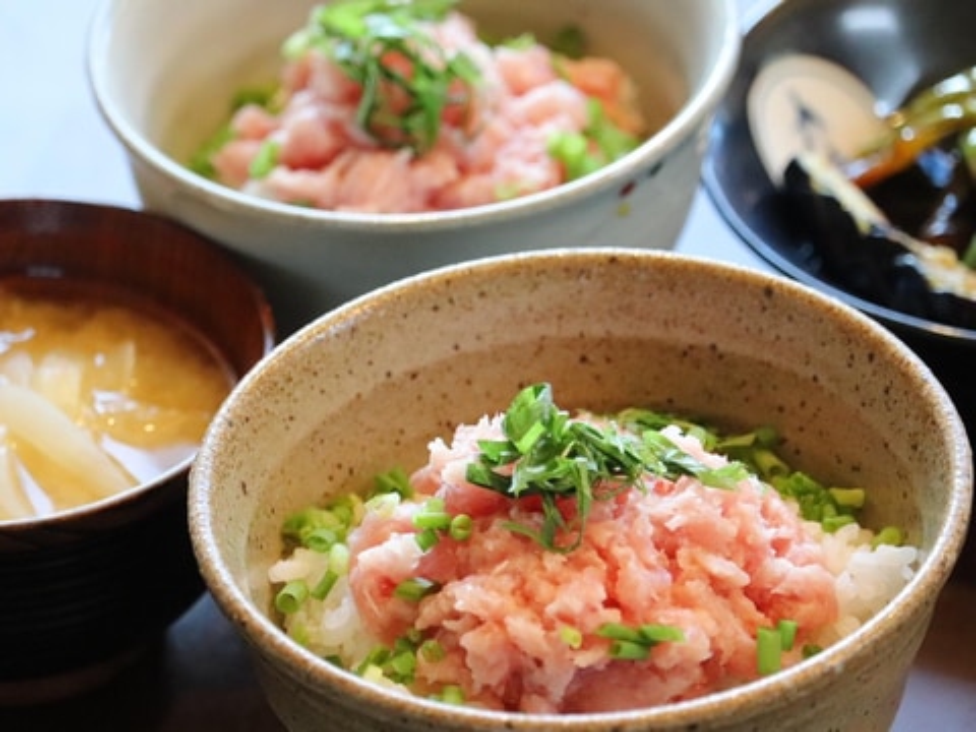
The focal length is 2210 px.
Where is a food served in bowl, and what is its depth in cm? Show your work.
Location: (586, 562)
Edges: (269, 574), (916, 550)
Size in pixels = sqrt((916 - 269)^2 + (574 - 550)^2) = 647 px
Actual size: about 11.4 cm
Depth = focal length * actual size / size in pixels = 2210 * 11.4 / 647 = 38.9 cm
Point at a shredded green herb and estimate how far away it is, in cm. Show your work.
Location: (556, 464)
Edges: (478, 442), (635, 484)
Size in pixels = sqrt((635 - 478)^2 + (484 - 442)^2) = 163 px
Actual size: about 2.9 cm
Depth = focal length * actual size / size in pixels = 2210 * 2.9 / 163 = 39.3 cm
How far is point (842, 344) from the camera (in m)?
0.42
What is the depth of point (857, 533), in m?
0.41
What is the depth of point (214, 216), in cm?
49.2
